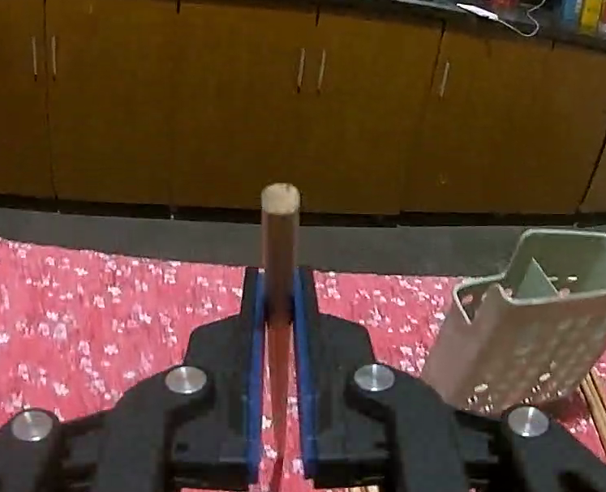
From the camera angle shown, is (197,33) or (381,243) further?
(381,243)

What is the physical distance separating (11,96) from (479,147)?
1476 millimetres

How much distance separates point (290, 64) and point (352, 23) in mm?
208

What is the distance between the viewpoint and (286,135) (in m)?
1.443

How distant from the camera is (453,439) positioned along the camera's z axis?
70mm

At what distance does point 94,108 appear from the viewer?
1.295 m

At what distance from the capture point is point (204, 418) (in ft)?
0.251

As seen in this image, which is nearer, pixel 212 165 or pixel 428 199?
pixel 212 165

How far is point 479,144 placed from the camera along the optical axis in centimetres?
154.9

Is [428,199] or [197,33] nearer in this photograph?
[197,33]

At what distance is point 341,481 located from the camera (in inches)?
2.89

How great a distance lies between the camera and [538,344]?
0.921 feet

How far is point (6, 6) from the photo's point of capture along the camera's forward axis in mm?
1065

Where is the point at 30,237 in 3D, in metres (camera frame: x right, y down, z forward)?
(-0.837, -0.001, 1.381)

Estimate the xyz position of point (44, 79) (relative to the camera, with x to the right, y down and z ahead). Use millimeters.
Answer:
(-732, -450, 1213)

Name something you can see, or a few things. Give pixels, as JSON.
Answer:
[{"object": "round wooden chopstick", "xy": [281, 249]}]

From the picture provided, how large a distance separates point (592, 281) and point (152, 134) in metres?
1.288

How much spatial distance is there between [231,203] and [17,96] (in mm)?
746
